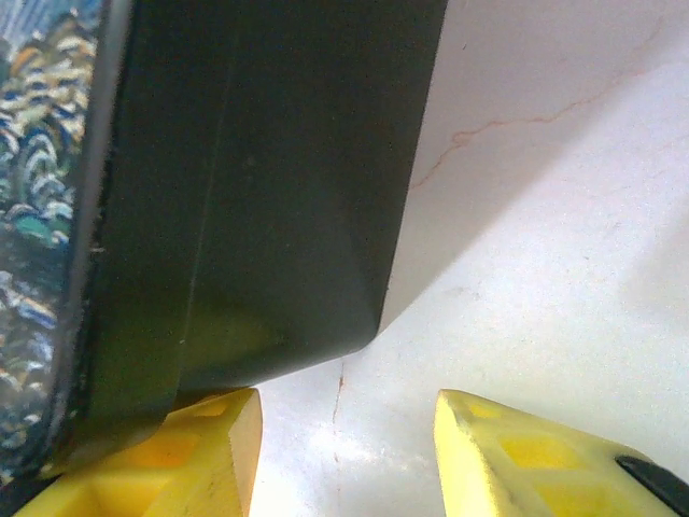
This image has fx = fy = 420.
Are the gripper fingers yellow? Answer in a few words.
Yes, they are yellow.
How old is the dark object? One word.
Unknown
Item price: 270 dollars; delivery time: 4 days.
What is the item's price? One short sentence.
The item's price is 270 dollars.
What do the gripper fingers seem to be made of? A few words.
Probably plastic.
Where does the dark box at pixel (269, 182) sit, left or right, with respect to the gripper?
left
